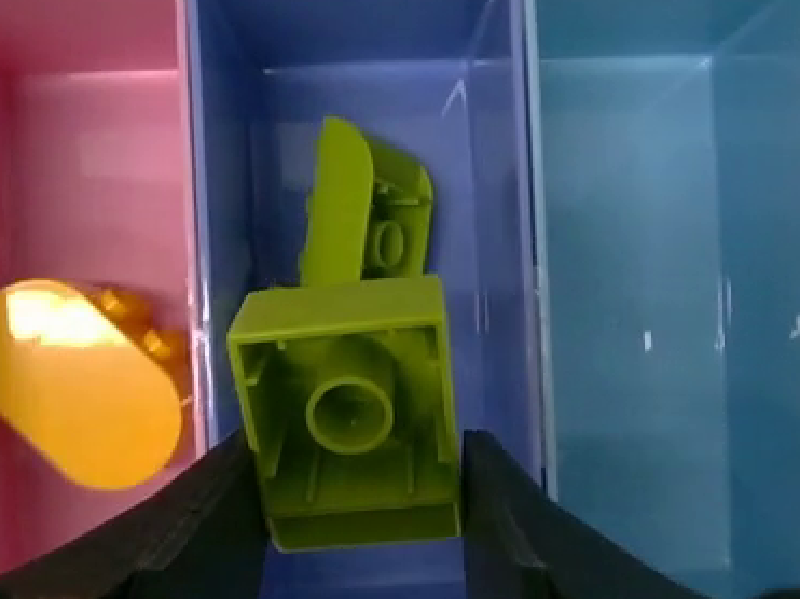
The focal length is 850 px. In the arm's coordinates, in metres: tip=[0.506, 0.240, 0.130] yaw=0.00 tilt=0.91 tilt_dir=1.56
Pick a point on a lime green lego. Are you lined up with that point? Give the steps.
Lime green lego: at (341, 367)
Where the gripper would land if lowered vertically: (363, 449)
Gap right in the picture ≈ -0.002 m
Gap up in the picture ≈ 0.015 m
Picture right, in the arm's axes = (cos(yaw), sin(yaw)) = (cos(0.00), sin(0.00)) = (1.000, 0.000)
Picture up, in the arm's axes = (-sin(yaw), cos(yaw)) = (0.000, 1.000)
Move = gap right · picture right + gap up · picture up = -0.002 · (1.000, 0.000) + 0.015 · (0.000, 1.000) = (-0.002, 0.015) m
Goal = tip + move = (0.506, 0.240) + (-0.002, 0.015) = (0.504, 0.255) m
Length of the move = √((-0.002)² + 0.015²) = 0.015 m
Lined up (within 0.02 m)? 0.015 < 0.02, so yes
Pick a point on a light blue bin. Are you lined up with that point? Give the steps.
Light blue bin: at (695, 240)
Where the gripper would land if lowered vertically: (363, 449)
Gap right in the picture ≈ 0.097 m
Gap up in the picture ≈ 0.054 m
Picture right, in the arm's axes = (cos(yaw), sin(yaw)) = (cos(0.00), sin(0.00)) = (1.000, 0.000)
Picture up, in the arm's axes = (-sin(yaw), cos(yaw)) = (0.000, 1.000)
Move = gap right · picture right + gap up · picture up = 0.097 · (1.000, 0.000) + 0.054 · (0.000, 1.000) = (0.097, 0.054) m
Goal = tip + move = (0.506, 0.240) + (0.097, 0.054) = (0.603, 0.294) m
Length of the move = √(0.097² + 0.054²) = 0.111 m
Lined up (within 0.02 m)? 0.111 ≥ 0.02, so no
